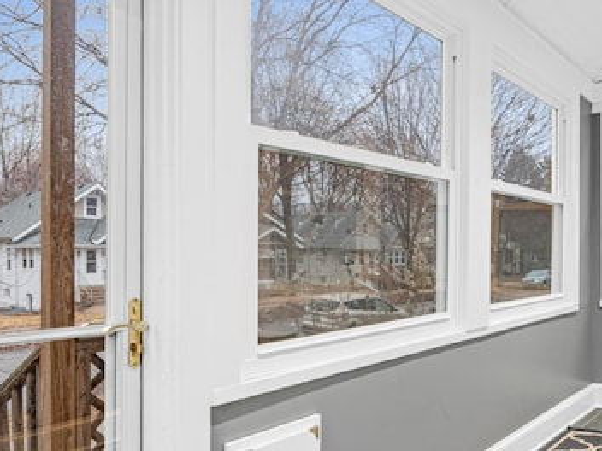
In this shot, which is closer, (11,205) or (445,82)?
(11,205)

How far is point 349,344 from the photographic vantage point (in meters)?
2.35

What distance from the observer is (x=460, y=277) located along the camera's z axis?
9.58 feet

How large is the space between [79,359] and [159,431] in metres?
0.27

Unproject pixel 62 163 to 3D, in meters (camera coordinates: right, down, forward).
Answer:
(-0.56, -0.15, 1.65)

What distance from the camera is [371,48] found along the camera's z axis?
2.49 m

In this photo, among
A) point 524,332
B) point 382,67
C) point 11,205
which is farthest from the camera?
point 524,332

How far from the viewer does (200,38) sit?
174 centimetres

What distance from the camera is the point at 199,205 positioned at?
173 cm

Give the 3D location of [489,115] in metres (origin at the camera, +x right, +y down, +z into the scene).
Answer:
(0.94, -0.55, 3.12)

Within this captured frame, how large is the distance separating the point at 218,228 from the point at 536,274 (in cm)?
268

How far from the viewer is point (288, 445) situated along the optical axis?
1973 millimetres

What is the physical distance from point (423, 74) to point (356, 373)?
1.33m

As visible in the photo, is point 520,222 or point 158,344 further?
point 520,222

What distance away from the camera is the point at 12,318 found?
155 cm

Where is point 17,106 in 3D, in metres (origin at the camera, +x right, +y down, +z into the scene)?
(-0.63, -0.27, 1.57)

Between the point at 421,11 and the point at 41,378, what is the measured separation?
198 cm

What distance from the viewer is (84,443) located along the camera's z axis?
66.4 inches

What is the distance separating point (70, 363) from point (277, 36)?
1.15 m

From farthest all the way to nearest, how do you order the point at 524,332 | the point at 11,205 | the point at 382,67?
1. the point at 524,332
2. the point at 382,67
3. the point at 11,205

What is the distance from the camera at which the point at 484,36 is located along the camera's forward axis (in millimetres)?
3064

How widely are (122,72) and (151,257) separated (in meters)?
0.47
